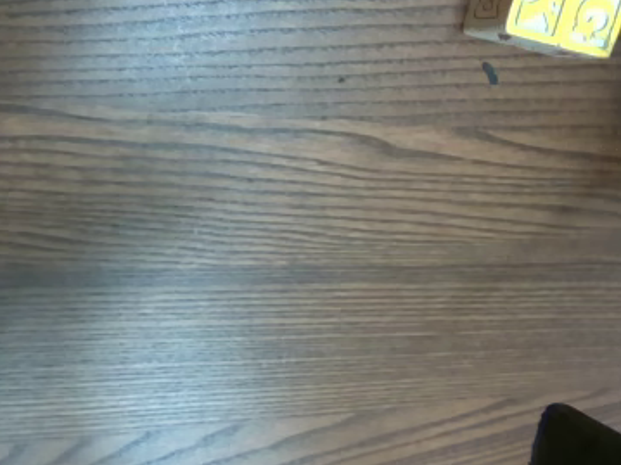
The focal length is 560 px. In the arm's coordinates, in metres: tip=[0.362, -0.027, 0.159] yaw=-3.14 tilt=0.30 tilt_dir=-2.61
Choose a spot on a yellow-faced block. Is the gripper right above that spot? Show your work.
Yellow-faced block: pixel (597, 6)
Spot straight below the gripper: (134, 199)
Gap right in the picture ≈ 0.201 m
Gap up in the picture ≈ 0.085 m
Picture right, in the arm's axes = (cos(yaw), sin(yaw)) = (cos(-3.14), sin(-3.14)) = (-1.000, -0.002)
Picture up, in the arm's axes = (-sin(yaw), cos(yaw)) = (0.002, -1.000)
Move = gap right × picture right + gap up × picture up = 0.201 × (-1.000, -0.002) + 0.085 × (0.002, -1.000) = (-0.201, -0.085) m
Target = tip + move = (0.362, -0.027) + (-0.201, -0.085) = (0.161, -0.112) m
Length of the move = √((-0.201)² + (-0.085)²) = 0.218 m
Lined up (within 0.02 m)? 0.218 ≥ 0.02, so no
